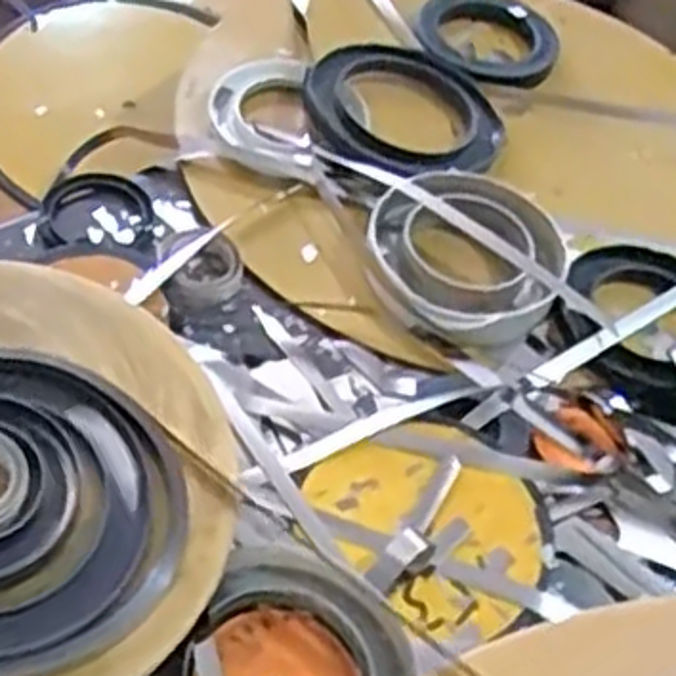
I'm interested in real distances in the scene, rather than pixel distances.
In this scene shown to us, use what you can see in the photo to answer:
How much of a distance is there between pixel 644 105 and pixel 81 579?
65.1 centimetres

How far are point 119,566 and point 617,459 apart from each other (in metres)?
0.330

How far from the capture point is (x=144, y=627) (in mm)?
550

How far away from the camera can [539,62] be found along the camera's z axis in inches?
37.72

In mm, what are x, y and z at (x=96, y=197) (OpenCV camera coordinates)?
(-177, -103, 796)

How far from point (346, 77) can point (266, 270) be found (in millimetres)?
197

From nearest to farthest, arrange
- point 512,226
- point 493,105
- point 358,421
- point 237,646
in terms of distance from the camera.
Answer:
point 237,646, point 358,421, point 512,226, point 493,105

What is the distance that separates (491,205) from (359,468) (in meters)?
0.235

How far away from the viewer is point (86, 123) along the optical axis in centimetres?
99.5

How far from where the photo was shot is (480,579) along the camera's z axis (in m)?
0.647

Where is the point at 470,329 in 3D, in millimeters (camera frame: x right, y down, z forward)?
(85, -7, 756)

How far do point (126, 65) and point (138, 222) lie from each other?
0.955 feet

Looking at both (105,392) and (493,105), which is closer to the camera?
(105,392)

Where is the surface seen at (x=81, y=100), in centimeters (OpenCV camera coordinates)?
(-23.7, -22.0, 99.7)

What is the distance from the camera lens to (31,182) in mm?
968

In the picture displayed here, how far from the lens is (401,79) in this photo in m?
0.903

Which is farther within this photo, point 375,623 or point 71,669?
point 375,623

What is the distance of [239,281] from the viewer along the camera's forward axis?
30.04 inches

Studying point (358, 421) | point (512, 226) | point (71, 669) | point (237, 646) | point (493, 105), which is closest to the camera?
point (71, 669)

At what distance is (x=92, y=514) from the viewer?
0.577 m

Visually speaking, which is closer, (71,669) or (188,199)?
(71,669)

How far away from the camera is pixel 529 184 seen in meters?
0.880

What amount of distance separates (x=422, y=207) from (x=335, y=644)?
1.090 ft
